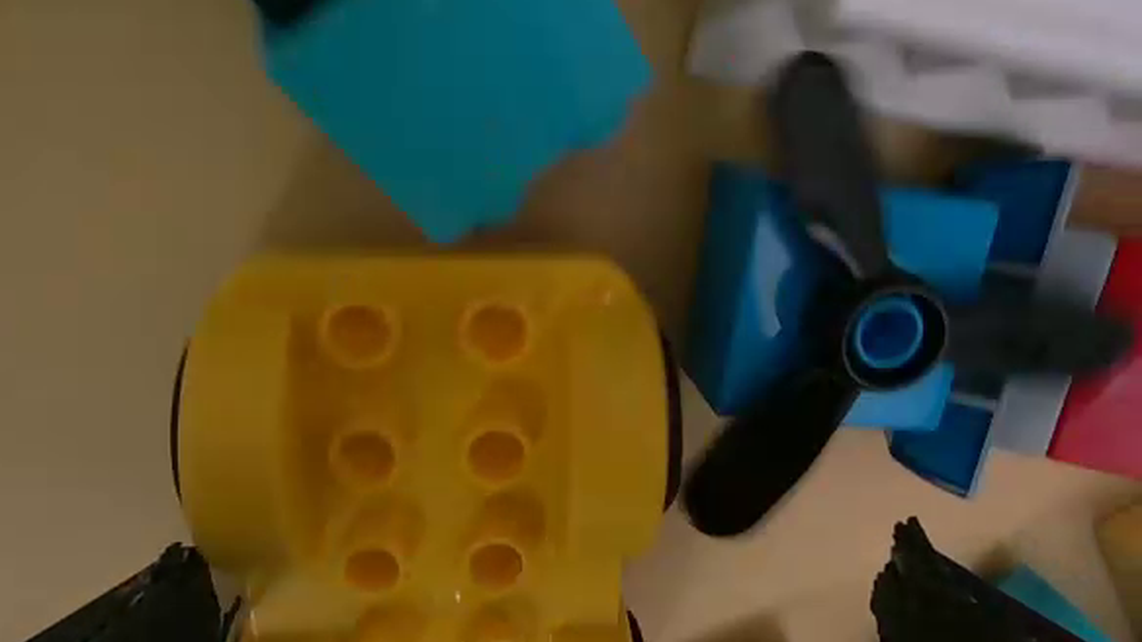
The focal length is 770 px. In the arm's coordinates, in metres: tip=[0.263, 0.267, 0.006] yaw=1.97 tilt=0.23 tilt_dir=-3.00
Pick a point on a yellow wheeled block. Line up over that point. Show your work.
Yellow wheeled block: at (480, 504)
Spot straight below the gripper: (536, 589)
Offset right in the picture ≈ -0.007 m
Offset up in the picture ≈ 0.014 m
Picture right, in the arm's axes = (cos(yaw), sin(yaw)) = (cos(1.97), sin(1.97)) = (-0.389, 0.921)
Picture up, in the arm's axes = (-sin(yaw), cos(yaw)) = (-0.921, -0.389)
Move = offset right × picture right + offset up × picture up = -0.007 × (-0.389, 0.921) + 0.014 × (-0.921, -0.389) = (-0.010, -0.012) m
New position = tip + move = (0.263, 0.267) + (-0.010, -0.012) = (0.253, 0.255) m
Distance to move = √((-0.010)² + (-0.012)²) = 0.016 m
Lined up already (within 0.02 m)? 0.016 < 0.02, so yes
